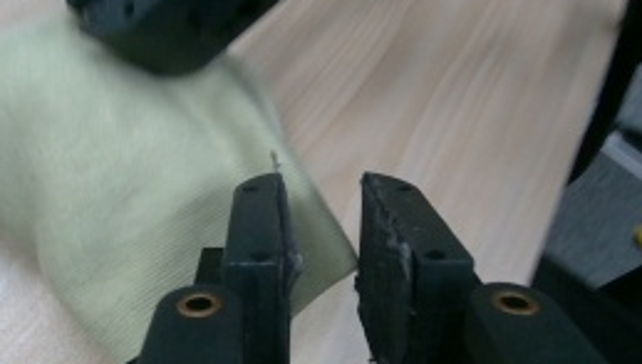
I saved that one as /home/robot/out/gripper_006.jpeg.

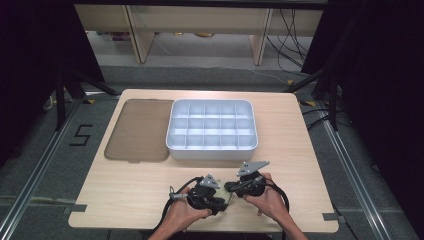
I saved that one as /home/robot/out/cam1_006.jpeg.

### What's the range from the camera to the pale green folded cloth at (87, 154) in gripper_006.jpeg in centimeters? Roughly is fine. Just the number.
10

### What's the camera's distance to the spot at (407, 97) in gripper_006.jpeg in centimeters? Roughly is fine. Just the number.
18

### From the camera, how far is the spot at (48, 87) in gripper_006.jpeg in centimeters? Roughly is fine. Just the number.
10

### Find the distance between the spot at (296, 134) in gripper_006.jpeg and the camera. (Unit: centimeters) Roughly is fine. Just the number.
16

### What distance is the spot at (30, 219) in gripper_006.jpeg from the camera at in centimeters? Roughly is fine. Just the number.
10

